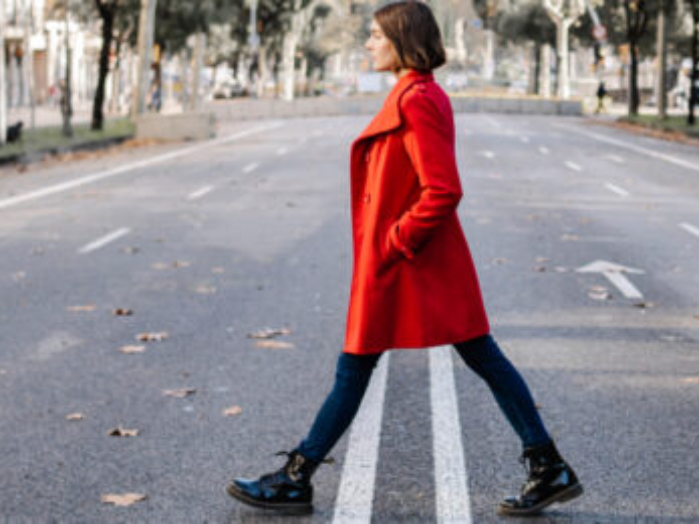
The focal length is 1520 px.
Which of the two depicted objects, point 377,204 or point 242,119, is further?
point 242,119

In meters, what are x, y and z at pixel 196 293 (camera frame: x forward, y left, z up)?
(11.11, 1.11, -0.23)

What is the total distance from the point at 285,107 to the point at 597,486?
62.6 metres

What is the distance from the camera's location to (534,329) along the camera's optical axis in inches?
366

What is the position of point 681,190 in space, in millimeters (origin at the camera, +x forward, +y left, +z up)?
(21420, -4727, 1018)

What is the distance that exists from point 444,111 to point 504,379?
0.96 m

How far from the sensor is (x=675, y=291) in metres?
11.0

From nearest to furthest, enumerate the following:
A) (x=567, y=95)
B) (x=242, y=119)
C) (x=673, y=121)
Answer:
(x=673, y=121), (x=242, y=119), (x=567, y=95)

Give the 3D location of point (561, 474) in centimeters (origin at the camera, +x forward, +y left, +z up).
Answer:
(512, -72, -72)

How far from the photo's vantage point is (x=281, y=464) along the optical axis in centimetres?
597

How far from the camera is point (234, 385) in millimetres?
7639

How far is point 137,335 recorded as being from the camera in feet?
30.4

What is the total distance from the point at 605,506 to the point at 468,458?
82 centimetres

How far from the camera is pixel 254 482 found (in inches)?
207

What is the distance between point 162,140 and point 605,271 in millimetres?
28745

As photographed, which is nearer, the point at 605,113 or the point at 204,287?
the point at 204,287

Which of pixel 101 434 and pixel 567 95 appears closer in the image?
pixel 101 434

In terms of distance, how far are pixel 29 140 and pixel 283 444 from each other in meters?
31.0

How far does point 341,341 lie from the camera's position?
9.00 m

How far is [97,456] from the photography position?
6.19 metres

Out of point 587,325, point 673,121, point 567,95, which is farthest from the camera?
point 567,95

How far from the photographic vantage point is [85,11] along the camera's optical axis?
5763 cm

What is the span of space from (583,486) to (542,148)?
2930 centimetres
